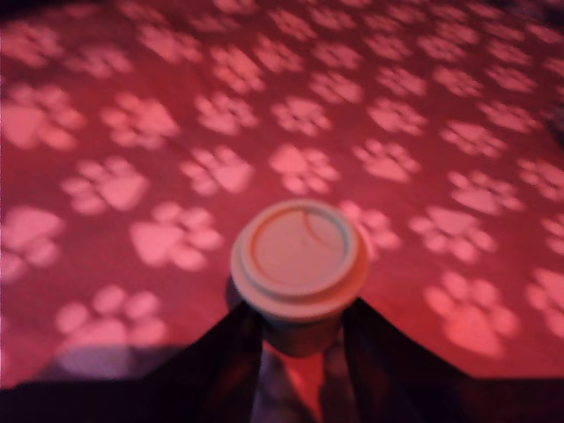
> Work out how far the surface at x=368, y=137 is from the camera's viewpoint.
about 21.6 cm
> How much further away from here is the red paw-print cloth worktop seen at x=132, y=106 than the small tan-beige rimmed coffee capsule seen at x=299, y=256?
about 10.5 cm
> Is the surface at x=257, y=65 nearer than 60 cm to the camera or not?
yes
> Is the surface at x=47, y=289 set back farther from the camera than the surface at x=205, y=16?
no
